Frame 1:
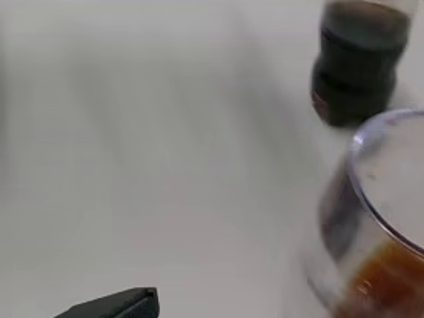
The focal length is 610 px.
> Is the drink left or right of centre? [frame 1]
Right.
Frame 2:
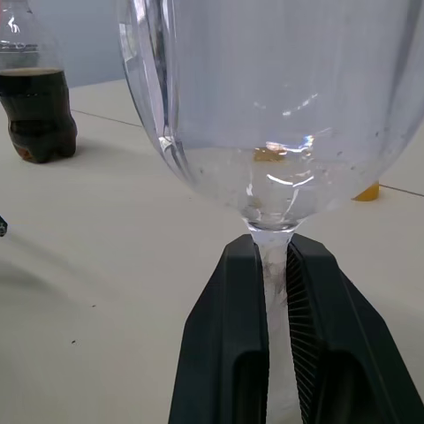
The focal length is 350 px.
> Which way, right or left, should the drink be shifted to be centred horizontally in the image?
Right.
